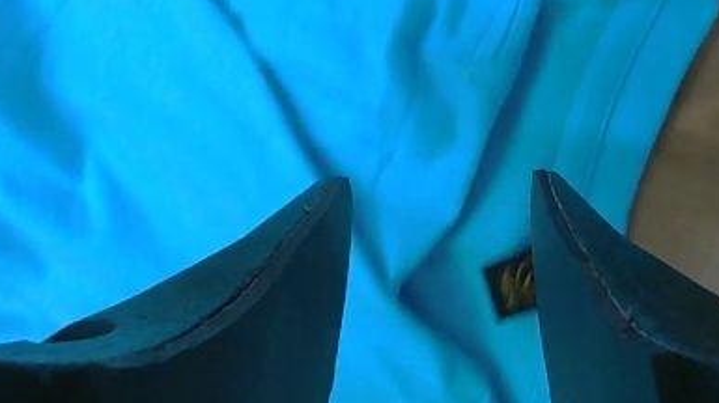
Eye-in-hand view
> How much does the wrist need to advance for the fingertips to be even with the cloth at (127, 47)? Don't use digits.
Eight centimetres.
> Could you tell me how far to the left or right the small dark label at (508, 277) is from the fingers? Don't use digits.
Two centimetres right.
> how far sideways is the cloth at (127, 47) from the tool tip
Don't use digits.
Ten centimetres left.
